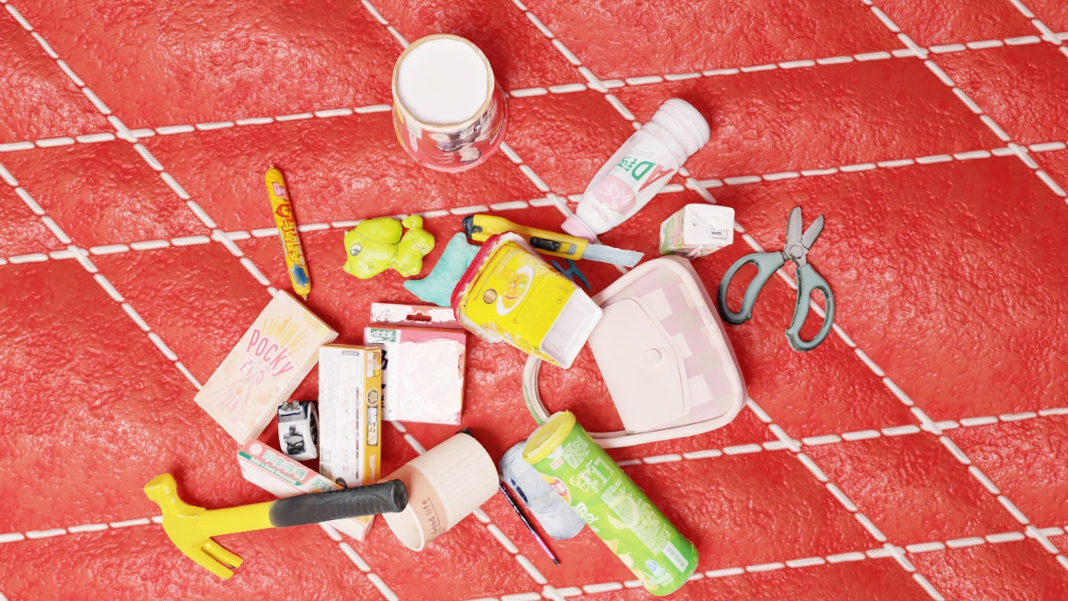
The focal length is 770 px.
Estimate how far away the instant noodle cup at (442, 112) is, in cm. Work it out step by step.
Edge pixels: (449, 34), (449, 172)
True span across the view ≈ 15.5 cm
Span in pixels = 172 - 34 = 138 px
Distance from the camera = focal length × true span / span in pixels = 770 × 15.5 / 138 = 86.5 cm
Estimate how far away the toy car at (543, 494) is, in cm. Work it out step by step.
Edge pixels: (507, 450), (571, 537)
True span across the view ≈ 12.1 cm
Span in pixels = √((571 - 507)² + (537 - 450)²) = 108 px
Distance from the camera = focal length × true span / span in pixels = 770 × 12.1 / 108 = 86.3 cm
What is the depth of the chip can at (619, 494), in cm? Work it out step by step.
Edge pixels: (537, 428), (685, 583)
True span across the view ≈ 23.0 cm
Span in pixels = √((685 - 537)² + (583 - 428)²) = 214 px
Distance from the camera = focal length × true span / span in pixels = 770 × 23.0 / 214 = 82.8 cm
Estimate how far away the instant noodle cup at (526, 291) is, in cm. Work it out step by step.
Edge pixels: (467, 267), (585, 342)
True span across the view ≈ 14.9 cm
Span in pixels = √((585 - 467)² + (342 - 267)²) = 140 px
Distance from the camera = focal length × true span / span in pixels = 770 × 14.9 / 140 = 82.0 cm
